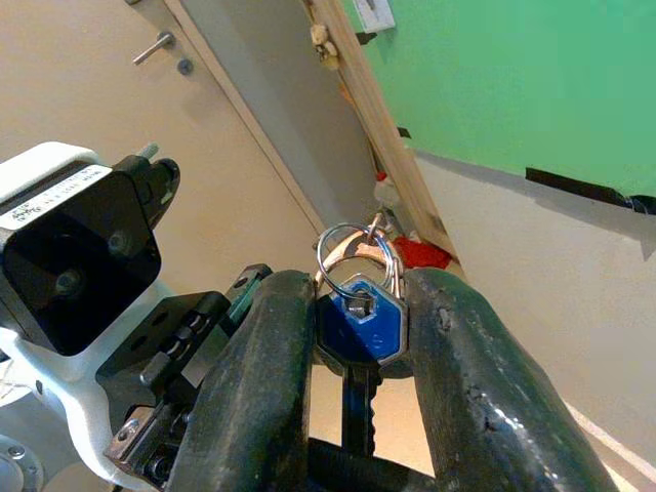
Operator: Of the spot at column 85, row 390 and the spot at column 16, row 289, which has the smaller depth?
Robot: The spot at column 16, row 289 is the nearer one.
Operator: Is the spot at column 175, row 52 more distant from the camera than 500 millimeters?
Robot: yes
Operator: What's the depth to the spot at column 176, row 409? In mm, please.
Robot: 120 millimeters or so.
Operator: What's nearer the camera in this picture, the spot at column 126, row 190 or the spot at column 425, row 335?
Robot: The spot at column 425, row 335 is in front.
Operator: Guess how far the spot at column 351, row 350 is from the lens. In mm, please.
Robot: Looks like 98 millimeters.
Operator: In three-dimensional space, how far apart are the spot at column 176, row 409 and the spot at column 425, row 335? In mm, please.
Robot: Around 80 millimeters, point to point.
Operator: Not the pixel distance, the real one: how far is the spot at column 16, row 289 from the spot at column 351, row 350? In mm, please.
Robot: Straight line: 83 millimeters.
